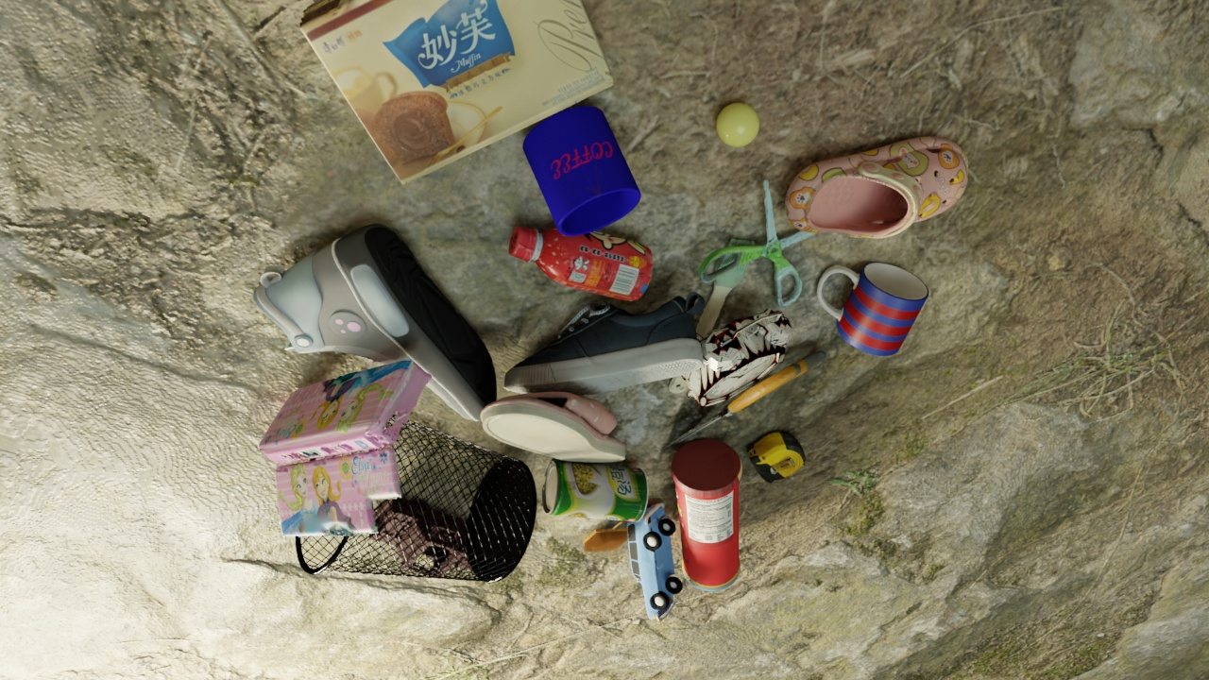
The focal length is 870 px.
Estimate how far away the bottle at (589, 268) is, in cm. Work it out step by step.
Edge pixels: (508, 243), (651, 276)
Physical span across the line of sight: about 14.4 cm
Span in pixels = sqrt((651 - 508)^2 + (276 - 243)^2) = 147 px
Distance = focal length * physical span / span in pixels = 870 * 14.4 / 147 = 85.2 cm
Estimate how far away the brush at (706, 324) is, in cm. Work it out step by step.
Edge pixels: (736, 238), (686, 394)
Physical span across the line of sight: about 18.2 cm
Span in pixels = sqrt((736 - 686)^2 + (394 - 238)^2) = 164 px
Distance = focal length * physical span / span in pixels = 870 * 18.2 / 164 = 96.5 cm
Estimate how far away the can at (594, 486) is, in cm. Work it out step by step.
Edge pixels: (543, 486), (647, 494)
Physical span across the line of sight: about 12.8 cm
Span in pixels = sqrt((647 - 543)^2 + (494 - 486)^2) = 104 px
Distance = focal length * physical span / span in pixels = 870 * 12.8 / 104 = 107.1 cm
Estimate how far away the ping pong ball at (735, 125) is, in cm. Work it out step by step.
Edge pixels: (737, 102), (737, 147)
Physical span across the line of sight: about 4.2 cm
Span in pixels = 147 - 102 = 45 px
Distance = focal length * physical span / span in pixels = 870 * 4.2 / 45 = 81.2 cm
